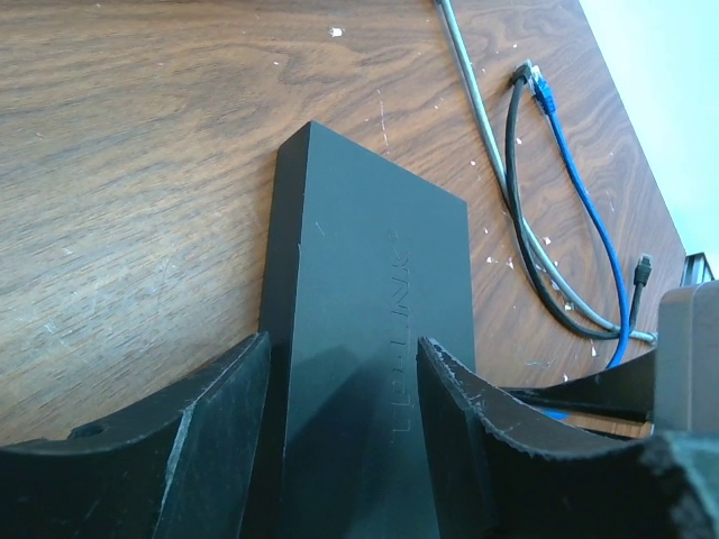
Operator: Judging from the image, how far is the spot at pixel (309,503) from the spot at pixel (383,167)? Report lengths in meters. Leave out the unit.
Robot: 0.129
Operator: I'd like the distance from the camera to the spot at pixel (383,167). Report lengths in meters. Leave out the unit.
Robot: 0.187
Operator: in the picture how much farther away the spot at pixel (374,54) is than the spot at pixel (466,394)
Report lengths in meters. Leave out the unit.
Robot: 0.159
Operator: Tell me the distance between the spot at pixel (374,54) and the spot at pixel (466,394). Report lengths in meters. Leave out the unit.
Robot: 0.220
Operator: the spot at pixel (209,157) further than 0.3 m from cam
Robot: nope
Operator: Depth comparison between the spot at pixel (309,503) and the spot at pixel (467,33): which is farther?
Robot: spot at pixel (467,33)
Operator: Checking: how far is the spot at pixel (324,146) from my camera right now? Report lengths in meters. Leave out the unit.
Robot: 0.167
